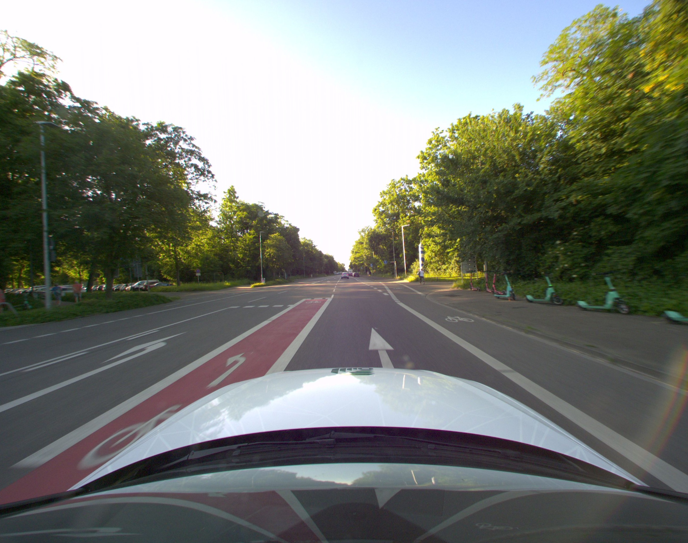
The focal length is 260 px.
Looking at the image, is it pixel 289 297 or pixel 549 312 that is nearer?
pixel 549 312

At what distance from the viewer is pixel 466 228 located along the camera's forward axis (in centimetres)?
1283

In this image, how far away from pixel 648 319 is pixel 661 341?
210cm

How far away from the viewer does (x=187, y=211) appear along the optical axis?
14906 mm

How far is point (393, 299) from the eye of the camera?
44.3ft

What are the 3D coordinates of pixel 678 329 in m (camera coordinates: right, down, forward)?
(6.72, 1.20, 5.24)

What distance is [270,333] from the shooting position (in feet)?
21.4

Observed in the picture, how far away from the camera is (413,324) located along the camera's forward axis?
719 cm

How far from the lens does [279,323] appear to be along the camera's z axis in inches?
308

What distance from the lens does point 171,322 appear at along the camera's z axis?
863 centimetres

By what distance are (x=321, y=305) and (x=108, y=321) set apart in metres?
8.34

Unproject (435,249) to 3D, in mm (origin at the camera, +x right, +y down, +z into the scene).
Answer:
(11639, -2688, 34479)

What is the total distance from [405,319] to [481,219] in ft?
29.0

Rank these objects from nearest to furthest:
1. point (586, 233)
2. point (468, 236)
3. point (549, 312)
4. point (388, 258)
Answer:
point (549, 312)
point (586, 233)
point (468, 236)
point (388, 258)

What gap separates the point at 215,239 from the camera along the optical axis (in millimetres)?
58024

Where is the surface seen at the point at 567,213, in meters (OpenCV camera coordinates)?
(9.18, -2.33, 10.79)

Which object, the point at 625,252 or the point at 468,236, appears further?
the point at 468,236

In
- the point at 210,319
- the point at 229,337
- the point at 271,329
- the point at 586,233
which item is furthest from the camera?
the point at 586,233

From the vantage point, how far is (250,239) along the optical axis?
175ft

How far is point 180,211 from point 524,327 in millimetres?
16872

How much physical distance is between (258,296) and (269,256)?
2650 cm

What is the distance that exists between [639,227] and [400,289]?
13.2m

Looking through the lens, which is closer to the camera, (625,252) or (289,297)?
(625,252)
